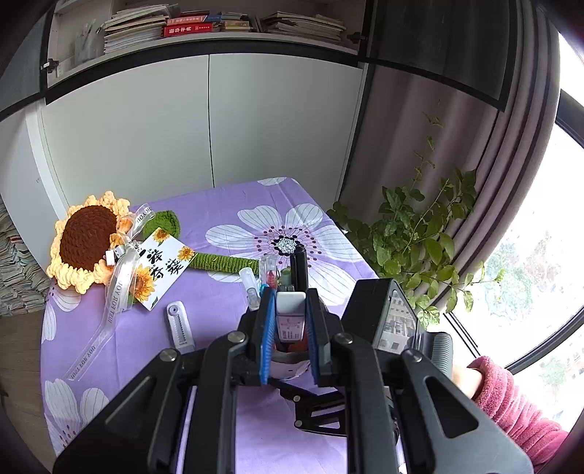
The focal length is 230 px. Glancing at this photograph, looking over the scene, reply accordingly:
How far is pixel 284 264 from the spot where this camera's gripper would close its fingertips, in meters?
0.22

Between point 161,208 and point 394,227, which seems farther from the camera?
point 394,227

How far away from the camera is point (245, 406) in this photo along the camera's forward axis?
0.628 feet

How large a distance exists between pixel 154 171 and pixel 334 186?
0.73m

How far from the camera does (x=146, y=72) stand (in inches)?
14.07

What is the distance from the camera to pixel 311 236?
0.40m

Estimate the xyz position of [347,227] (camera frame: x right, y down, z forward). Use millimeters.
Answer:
(186, -39, 754)

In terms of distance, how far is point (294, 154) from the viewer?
0.77 m

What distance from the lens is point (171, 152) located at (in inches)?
21.79

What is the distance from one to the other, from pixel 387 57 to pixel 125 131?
2.760 feet

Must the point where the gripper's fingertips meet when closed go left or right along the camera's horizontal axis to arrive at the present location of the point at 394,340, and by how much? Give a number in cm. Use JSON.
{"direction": "right", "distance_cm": 6.7}

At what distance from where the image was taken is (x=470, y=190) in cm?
50.8

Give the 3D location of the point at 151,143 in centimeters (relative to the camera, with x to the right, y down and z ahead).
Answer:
(-40.1, -27.0, 50.1)

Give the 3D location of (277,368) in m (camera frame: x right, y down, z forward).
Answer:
(-0.014, 0.111, 0.170)

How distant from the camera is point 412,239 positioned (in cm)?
58.1

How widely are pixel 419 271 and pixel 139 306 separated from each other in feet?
2.40

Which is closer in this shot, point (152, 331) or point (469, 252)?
point (152, 331)

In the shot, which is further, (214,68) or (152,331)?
(214,68)

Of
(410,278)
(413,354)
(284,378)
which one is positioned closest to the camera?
(413,354)

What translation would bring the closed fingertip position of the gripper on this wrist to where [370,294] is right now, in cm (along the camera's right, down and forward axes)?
(5.5, 0.5, 1.9)

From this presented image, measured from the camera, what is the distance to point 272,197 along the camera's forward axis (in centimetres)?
47.9

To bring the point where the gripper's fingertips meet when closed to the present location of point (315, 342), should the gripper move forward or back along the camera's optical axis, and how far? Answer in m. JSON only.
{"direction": "back", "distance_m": 0.051}

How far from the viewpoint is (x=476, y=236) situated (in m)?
0.52

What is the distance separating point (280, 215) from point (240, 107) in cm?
38.1

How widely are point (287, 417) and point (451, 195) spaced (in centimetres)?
67.7

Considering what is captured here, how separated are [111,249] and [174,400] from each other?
1.071ft

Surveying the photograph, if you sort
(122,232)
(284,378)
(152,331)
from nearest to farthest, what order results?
1. (284,378)
2. (152,331)
3. (122,232)
